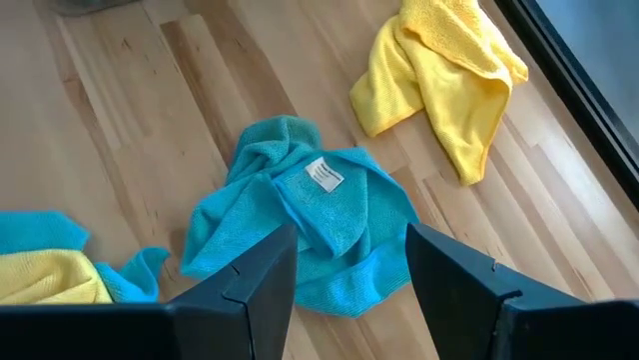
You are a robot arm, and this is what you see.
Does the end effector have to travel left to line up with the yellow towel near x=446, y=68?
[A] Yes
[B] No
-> [B]
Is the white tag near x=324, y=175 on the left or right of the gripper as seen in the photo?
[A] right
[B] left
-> [B]
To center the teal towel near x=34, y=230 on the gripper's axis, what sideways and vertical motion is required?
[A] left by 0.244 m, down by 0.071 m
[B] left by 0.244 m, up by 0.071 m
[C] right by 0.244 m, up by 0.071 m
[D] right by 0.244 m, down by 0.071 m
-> [A]
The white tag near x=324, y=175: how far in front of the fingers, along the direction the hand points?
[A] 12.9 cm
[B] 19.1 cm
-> [B]
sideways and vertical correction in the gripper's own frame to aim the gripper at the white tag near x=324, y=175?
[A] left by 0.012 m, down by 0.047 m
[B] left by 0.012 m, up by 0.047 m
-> [A]
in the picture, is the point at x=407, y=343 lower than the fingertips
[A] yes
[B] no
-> [A]
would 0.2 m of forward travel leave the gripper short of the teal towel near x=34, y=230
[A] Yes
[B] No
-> [B]
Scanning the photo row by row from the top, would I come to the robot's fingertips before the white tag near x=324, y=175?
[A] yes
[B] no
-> [B]
